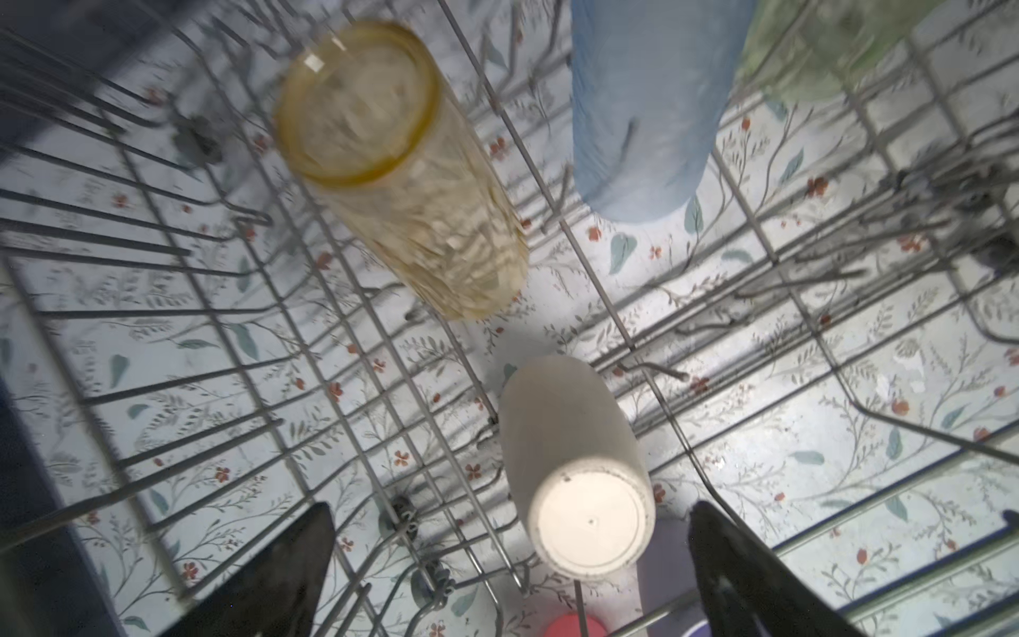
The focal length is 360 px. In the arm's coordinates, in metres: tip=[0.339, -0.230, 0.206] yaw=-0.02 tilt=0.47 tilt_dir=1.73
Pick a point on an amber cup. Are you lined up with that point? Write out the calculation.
Amber cup: pixel (397, 164)
Where the gripper would land: (523, 432)
Error right in the picture ≈ -0.038 m
Error up in the picture ≈ 0.096 m
Picture right, in the arm's axes = (cos(yaw), sin(yaw)) = (cos(-0.02), sin(-0.02)) = (1.000, -0.020)
Picture up, in the arm's axes = (-sin(yaw), cos(yaw)) = (0.020, 1.000)
Move = error right × picture right + error up × picture up = -0.038 × (1.000, -0.020) + 0.096 × (0.020, 1.000) = (-0.036, 0.097) m
New position = tip + move = (0.339, -0.230) + (-0.036, 0.097) = (0.303, -0.133) m
Distance to move = √((-0.036)² + 0.097²) = 0.103 m
Lined up (within 0.02 m)? 0.103 ≥ 0.02, so no
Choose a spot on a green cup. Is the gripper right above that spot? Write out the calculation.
Green cup: pixel (815, 49)
Where the gripper would land: (523, 432)
Error right in the picture ≈ 0.157 m
Error up in the picture ≈ 0.187 m
Picture right, in the arm's axes = (cos(yaw), sin(yaw)) = (cos(-0.02), sin(-0.02)) = (1.000, -0.020)
Picture up, in the arm's axes = (-sin(yaw), cos(yaw)) = (0.020, 1.000)
Move = error right × picture right + error up × picture up = 0.157 × (1.000, -0.020) + 0.187 × (0.020, 1.000) = (0.161, 0.184) m
New position = tip + move = (0.339, -0.230) + (0.161, 0.184) = (0.500, -0.046) m
Distance to move = √(0.161² + 0.184²) = 0.244 m
Lined up (within 0.02 m)? 0.244 ≥ 0.02, so no
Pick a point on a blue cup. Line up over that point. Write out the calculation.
Blue cup: pixel (646, 110)
Where the gripper would land: (523, 432)
Error right in the picture ≈ 0.053 m
Error up in the picture ≈ 0.133 m
Picture right, in the arm's axes = (cos(yaw), sin(yaw)) = (cos(-0.02), sin(-0.02)) = (1.000, -0.020)
Picture up, in the arm's axes = (-sin(yaw), cos(yaw)) = (0.020, 1.000)
Move = error right × picture right + error up × picture up = 0.053 × (1.000, -0.020) + 0.133 × (0.020, 1.000) = (0.056, 0.132) m
New position = tip + move = (0.339, -0.230) + (0.056, 0.132) = (0.395, -0.098) m
Distance to move = √(0.056² + 0.132²) = 0.143 m
Lined up before moving (within 0.02 m)? 0.143 ≥ 0.02, so no
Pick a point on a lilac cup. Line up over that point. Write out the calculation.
Lilac cup: pixel (664, 562)
Where the gripper would land: (523, 432)
Error right in the picture ≈ 0.086 m
Error up in the picture ≈ -0.096 m
Picture right, in the arm's axes = (cos(yaw), sin(yaw)) = (cos(-0.02), sin(-0.02)) = (1.000, -0.020)
Picture up, in the arm's axes = (-sin(yaw), cos(yaw)) = (0.020, 1.000)
Move = error right × picture right + error up × picture up = 0.086 × (1.000, -0.020) + (-0.096) × (0.020, 1.000) = (0.084, -0.098) m
New position = tip + move = (0.339, -0.230) + (0.084, -0.098) = (0.423, -0.328) m
Distance to move = √(0.084² + (-0.098)²) = 0.129 m
Lined up before moving (within 0.02 m)? 0.129 ≥ 0.02, so no
